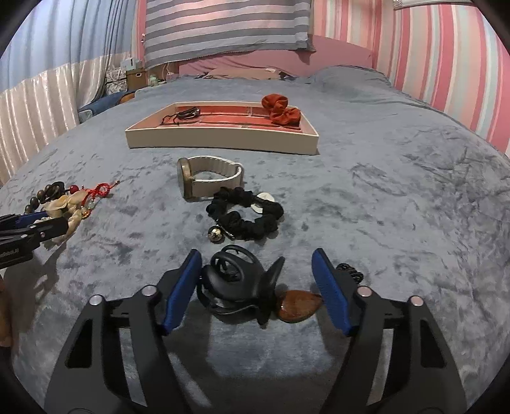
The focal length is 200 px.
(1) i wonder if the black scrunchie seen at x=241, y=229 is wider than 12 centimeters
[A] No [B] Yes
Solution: A
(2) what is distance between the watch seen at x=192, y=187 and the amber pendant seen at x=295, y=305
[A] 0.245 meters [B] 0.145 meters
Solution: B
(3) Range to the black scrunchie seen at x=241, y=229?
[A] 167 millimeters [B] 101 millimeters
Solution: A
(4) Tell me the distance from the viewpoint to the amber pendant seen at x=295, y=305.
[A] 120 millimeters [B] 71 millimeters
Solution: A
